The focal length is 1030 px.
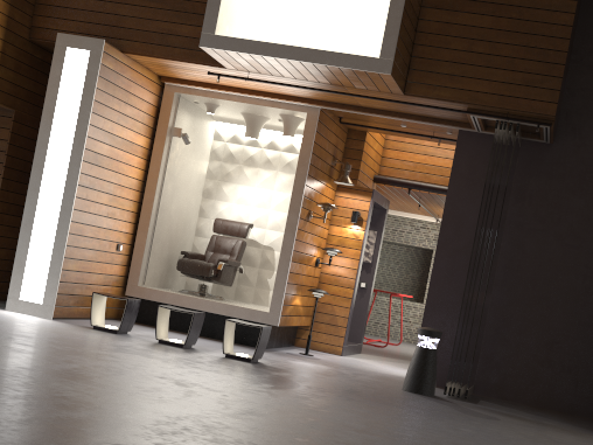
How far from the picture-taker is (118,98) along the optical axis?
1197 centimetres

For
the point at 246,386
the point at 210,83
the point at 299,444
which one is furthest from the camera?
the point at 210,83

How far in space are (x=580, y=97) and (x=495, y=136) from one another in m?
1.58

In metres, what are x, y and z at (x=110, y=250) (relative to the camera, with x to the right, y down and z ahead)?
(-2.22, 0.34, 12.40)

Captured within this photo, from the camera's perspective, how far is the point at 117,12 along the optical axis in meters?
11.9

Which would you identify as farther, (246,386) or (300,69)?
(300,69)

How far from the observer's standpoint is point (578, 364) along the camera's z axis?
38.3 feet

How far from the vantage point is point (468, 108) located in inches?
435

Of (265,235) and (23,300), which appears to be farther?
(265,235)

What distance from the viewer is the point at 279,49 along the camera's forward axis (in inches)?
411

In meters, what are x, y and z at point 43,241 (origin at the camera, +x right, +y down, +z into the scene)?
(-2.75, 0.21, 11.35)

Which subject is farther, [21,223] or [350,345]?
[350,345]

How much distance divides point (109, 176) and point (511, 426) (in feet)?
18.2

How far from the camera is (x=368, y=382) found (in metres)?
10.9

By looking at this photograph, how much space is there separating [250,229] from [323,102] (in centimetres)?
239

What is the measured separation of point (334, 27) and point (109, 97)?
270 cm

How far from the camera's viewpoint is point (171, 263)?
546 inches

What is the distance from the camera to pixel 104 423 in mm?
5581

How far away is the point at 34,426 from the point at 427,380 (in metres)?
6.14

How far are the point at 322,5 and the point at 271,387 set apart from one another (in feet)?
17.1

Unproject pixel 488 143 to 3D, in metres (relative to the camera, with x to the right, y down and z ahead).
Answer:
(2.26, -0.93, 12.18)

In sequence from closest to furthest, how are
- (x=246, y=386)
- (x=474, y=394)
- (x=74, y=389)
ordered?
(x=74, y=389)
(x=246, y=386)
(x=474, y=394)

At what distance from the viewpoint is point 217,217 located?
14.5 m
